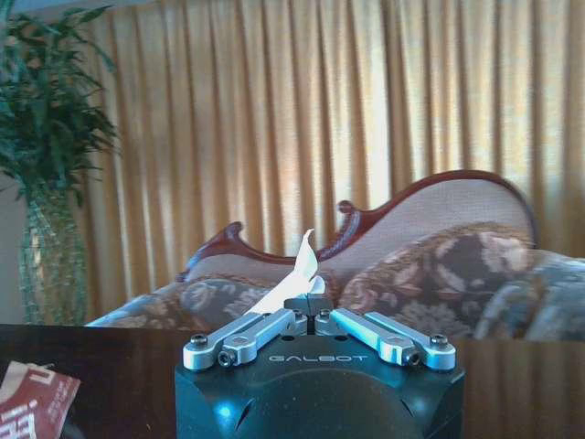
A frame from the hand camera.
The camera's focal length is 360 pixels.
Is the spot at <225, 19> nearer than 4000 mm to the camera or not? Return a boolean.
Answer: true
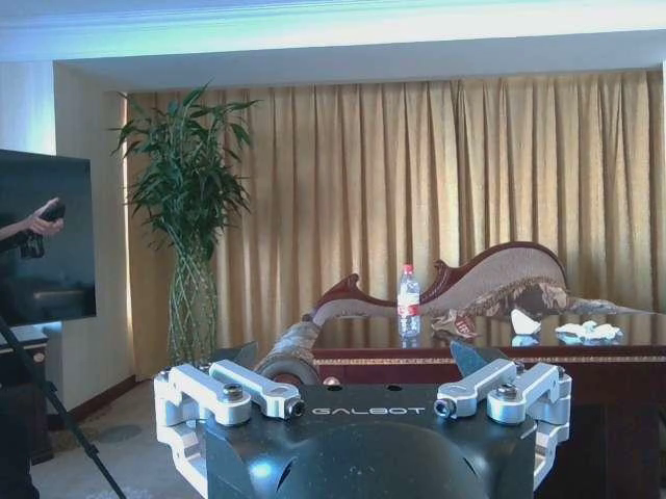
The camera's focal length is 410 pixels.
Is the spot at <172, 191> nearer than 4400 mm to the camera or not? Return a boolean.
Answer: true
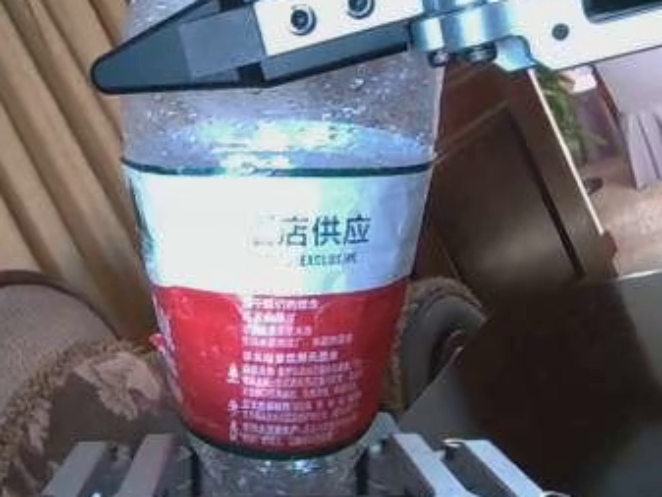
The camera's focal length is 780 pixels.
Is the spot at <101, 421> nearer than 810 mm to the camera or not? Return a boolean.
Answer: false
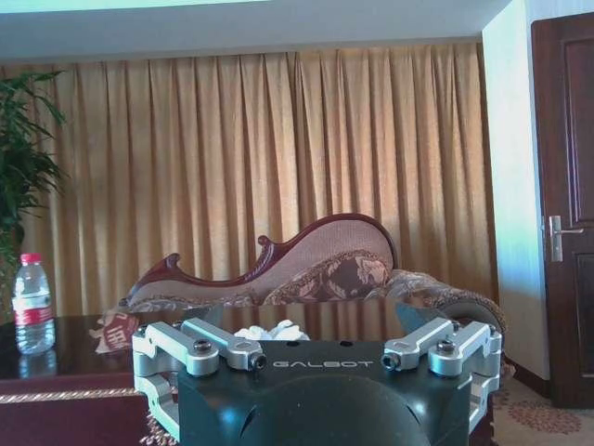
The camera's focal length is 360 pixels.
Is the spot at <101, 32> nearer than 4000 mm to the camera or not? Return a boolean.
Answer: true
